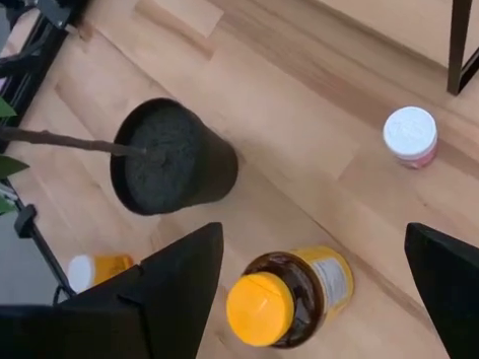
Would someone be mistaken to describe the black plant pot at (173, 180) as smaller than the white bottle cap at (409, 127)? yes
Would recording the width of the white bottle cap at (409, 127) in place of the width of the black plant pot at (173, 180) overestimate or underestimate the true width of the black plant pot at (173, 180)? underestimate
If the robot visits the white bottle cap at (409, 127) first and then the yellow cap at (261, 301), which way does it travel between them, left or right? left
As the camera sees it, on which side, left or right, is the yellow cap at (261, 301) free to be touched without a sideways swipe also catching the white bottle cap at (409, 127)? left
Suppose a haze effect is added that grows stronger toward the bottom of the picture; which of the white bottle cap at (409, 127) or the yellow cap at (261, 301) looks hazier? the yellow cap
